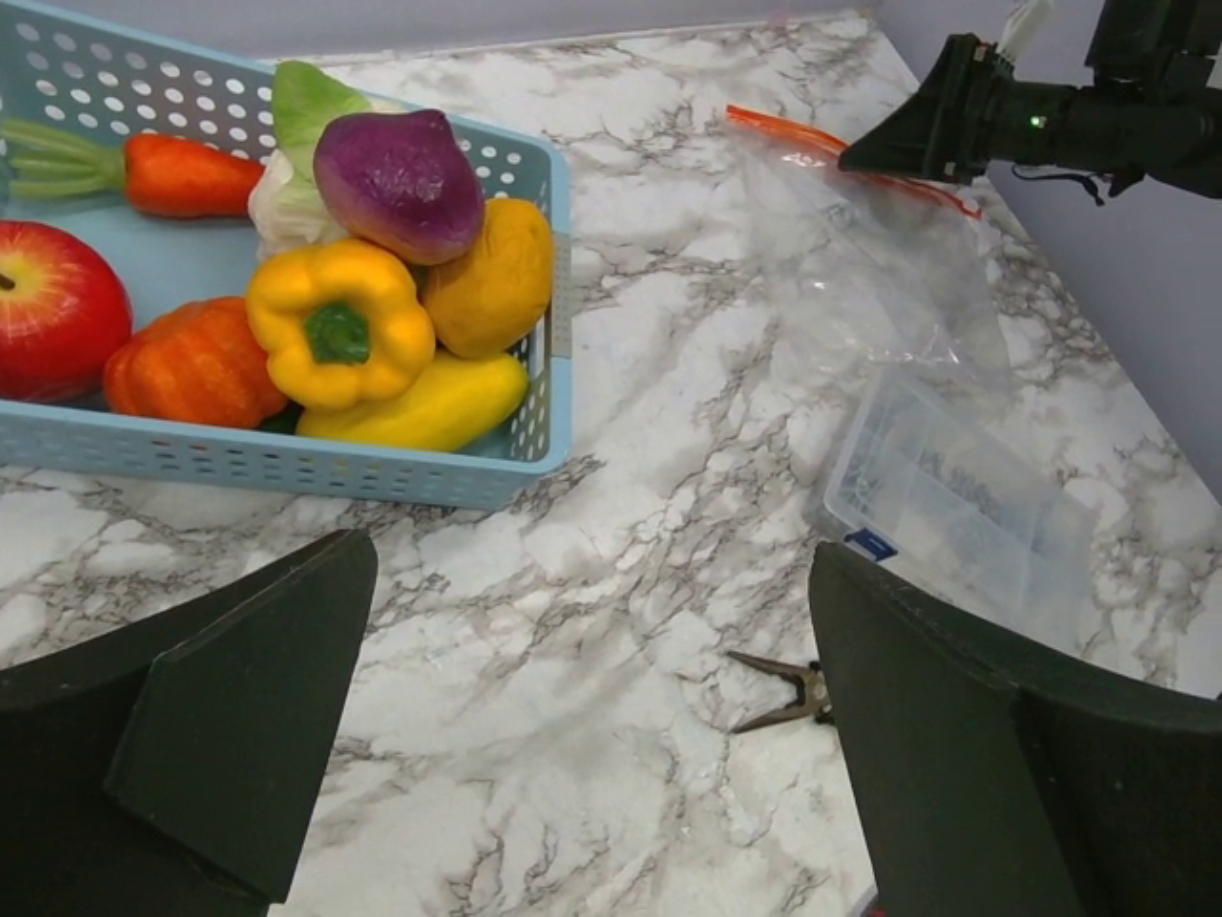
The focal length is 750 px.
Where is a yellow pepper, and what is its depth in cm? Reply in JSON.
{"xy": [340, 325], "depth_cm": 31.3}
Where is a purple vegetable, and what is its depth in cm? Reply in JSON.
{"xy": [398, 182], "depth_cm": 30.3}
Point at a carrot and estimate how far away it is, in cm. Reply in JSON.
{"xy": [182, 176], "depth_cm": 39.0}
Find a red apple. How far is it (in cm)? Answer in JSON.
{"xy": [48, 306], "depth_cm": 31.3}
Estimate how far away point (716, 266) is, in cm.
56.5
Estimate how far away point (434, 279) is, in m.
0.36
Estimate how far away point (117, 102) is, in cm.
38.9
